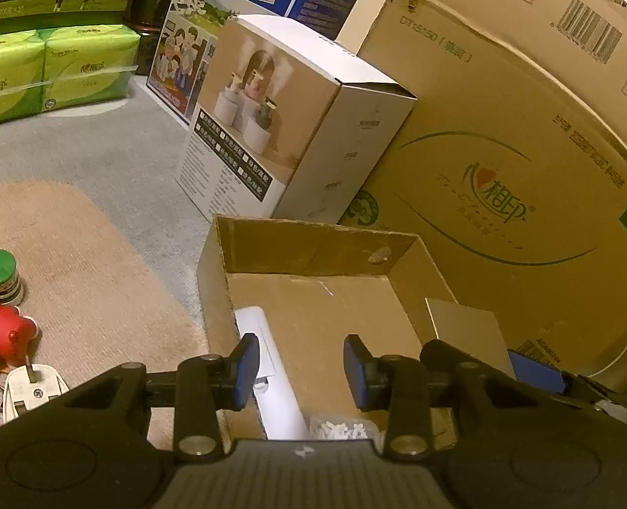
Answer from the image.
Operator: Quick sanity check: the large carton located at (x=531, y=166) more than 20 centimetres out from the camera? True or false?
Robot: true
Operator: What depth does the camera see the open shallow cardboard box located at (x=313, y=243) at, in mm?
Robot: 307 millimetres
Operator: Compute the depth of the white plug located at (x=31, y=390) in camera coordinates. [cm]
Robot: 15 centimetres
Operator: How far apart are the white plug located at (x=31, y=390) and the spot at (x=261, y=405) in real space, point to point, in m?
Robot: 0.14 metres
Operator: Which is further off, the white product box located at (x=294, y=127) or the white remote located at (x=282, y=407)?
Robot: the white product box
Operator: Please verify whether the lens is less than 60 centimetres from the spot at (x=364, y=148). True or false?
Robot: true
